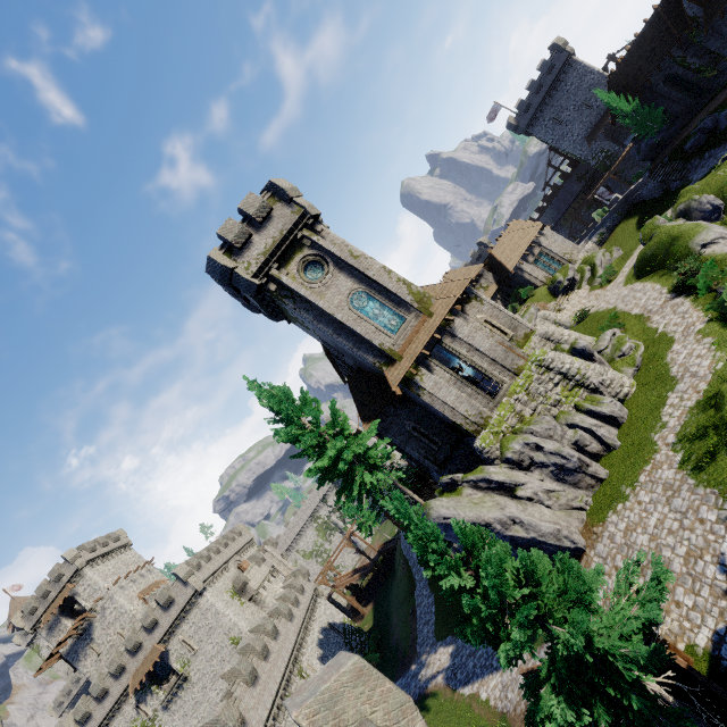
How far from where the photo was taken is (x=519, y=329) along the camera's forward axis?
1001 inches

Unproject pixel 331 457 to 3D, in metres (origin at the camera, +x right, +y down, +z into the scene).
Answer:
(-1.73, 5.02, 19.45)

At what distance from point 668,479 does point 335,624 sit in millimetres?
40718

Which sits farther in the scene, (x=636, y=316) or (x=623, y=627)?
(x=636, y=316)

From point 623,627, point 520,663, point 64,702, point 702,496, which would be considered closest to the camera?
point 623,627

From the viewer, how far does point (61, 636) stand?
49438mm

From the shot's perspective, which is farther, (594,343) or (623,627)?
(594,343)

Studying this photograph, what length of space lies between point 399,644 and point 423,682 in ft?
24.7

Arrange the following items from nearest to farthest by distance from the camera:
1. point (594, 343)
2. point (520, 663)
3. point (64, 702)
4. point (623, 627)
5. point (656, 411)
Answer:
point (623, 627) → point (656, 411) → point (520, 663) → point (594, 343) → point (64, 702)

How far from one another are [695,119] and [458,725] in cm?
5315

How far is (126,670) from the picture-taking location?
4325cm

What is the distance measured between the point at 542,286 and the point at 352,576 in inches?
1875

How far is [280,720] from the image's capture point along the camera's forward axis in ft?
84.7

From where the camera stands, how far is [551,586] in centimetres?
964

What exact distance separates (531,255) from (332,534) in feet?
220

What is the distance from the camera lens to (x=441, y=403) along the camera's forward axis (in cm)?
2169

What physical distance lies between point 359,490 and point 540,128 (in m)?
63.6

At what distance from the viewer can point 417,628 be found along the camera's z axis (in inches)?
1281

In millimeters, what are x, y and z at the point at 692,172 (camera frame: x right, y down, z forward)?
(29996, -17459, 33156)

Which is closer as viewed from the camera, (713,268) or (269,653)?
(713,268)

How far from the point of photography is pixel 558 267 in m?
42.1

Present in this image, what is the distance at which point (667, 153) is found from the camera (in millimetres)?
36312

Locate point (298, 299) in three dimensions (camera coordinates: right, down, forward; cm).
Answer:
(-419, -412, 2333)
